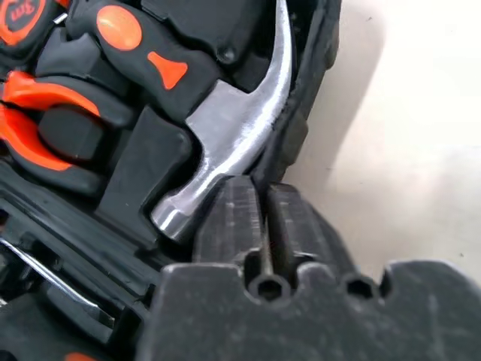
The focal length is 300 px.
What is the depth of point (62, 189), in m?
0.14
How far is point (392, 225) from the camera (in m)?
0.11
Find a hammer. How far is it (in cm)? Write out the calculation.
Position in the image: (240, 128)
Endpoints: (155, 225), (292, 46)
Apparent size = sqrt((292 - 155)^2 + (225 - 46)^2) = 225 px
Real size: about 8.1 cm
Distance = focal length * real size / apparent size = 300 * 8.1 / 225 = 10.8 cm
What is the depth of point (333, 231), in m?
0.06
